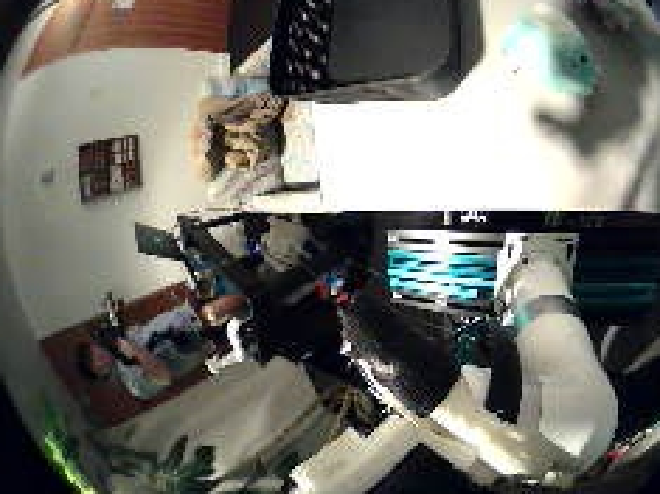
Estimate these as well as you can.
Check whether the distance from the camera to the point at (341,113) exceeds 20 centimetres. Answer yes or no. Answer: Yes.
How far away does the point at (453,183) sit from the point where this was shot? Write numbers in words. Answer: Twenty-eight centimetres.
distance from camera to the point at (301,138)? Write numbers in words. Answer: Eighty-eight centimetres.
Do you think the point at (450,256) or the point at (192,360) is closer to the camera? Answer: The point at (450,256).
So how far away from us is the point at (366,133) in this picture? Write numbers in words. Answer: Thirty-five centimetres.
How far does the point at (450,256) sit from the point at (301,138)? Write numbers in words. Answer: Eighty-two centimetres.
